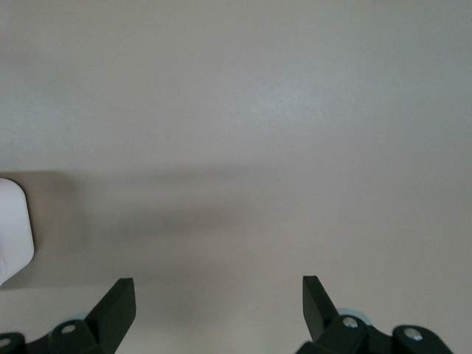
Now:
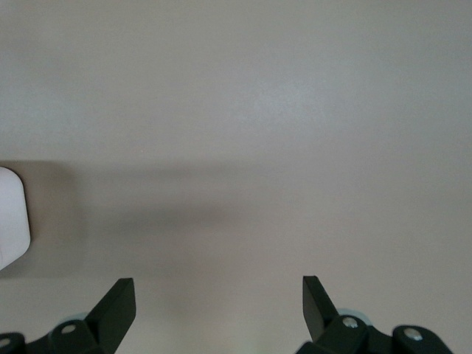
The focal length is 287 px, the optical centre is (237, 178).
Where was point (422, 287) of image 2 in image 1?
[426, 284]
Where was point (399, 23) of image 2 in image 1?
[392, 21]
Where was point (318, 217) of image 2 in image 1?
[320, 217]
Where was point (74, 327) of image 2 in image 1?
on the gripper
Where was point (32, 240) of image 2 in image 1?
[36, 250]
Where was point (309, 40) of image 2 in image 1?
[303, 42]
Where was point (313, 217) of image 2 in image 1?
[315, 217]
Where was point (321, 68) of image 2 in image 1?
[316, 69]
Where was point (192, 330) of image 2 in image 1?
[198, 335]
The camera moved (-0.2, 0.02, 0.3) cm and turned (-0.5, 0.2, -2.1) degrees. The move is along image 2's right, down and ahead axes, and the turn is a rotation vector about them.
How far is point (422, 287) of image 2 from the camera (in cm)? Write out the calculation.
In image 1: (426, 284)
Lens distortion: small
Corrected for the turn = (426, 284) rotated by (0.5, -0.2, 2.1) degrees = (420, 288)
Shift in x = 420 - 422 = -2 px, too small to triangulate
Depth by eye ≈ 61.0 cm
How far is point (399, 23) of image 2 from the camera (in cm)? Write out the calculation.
In image 1: (392, 21)
Lens distortion: small
Corrected for the turn = (392, 21) rotated by (0.5, -0.2, 2.1) degrees = (397, 24)
Shift in x = 397 - 399 = -2 px, too small to triangulate
Depth by eye ≈ 51.9 cm
